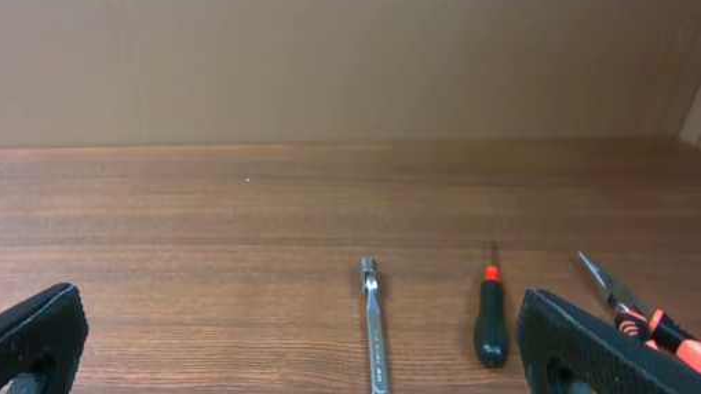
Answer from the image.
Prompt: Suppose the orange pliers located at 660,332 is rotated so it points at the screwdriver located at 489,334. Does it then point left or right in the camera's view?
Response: left

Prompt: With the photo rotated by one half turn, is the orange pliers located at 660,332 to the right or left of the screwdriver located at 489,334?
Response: left

